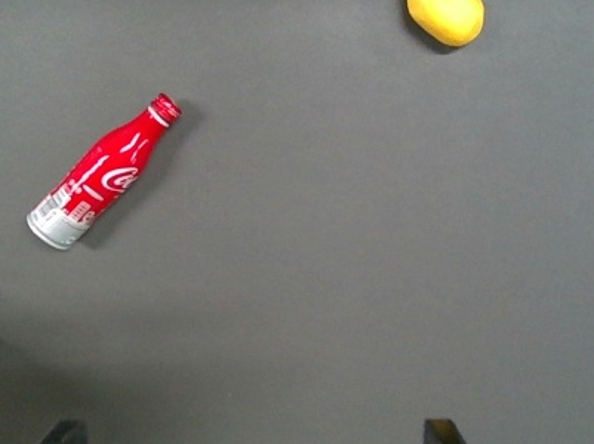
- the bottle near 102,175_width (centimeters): 5.0
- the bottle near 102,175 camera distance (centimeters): 55.0
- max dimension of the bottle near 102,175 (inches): 7.7
